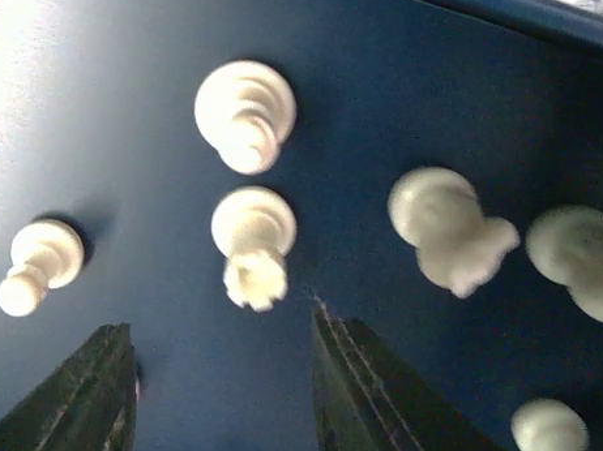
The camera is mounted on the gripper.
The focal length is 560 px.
### How far ahead of your fingertips is the white pawn located at (577, 248), counting only the way the gripper faces? I need it in m.
The gripper's remaining advance to be level with the white pawn located at (577, 248) is 0.023 m.

### what in-plane offset gets the end effector aligned with the white pawn located at (577, 248) in the wrist cam view
I need it in m.
Along its own axes, the gripper should go toward the white pawn located at (577, 248) by 0.068 m right and 0.007 m up.

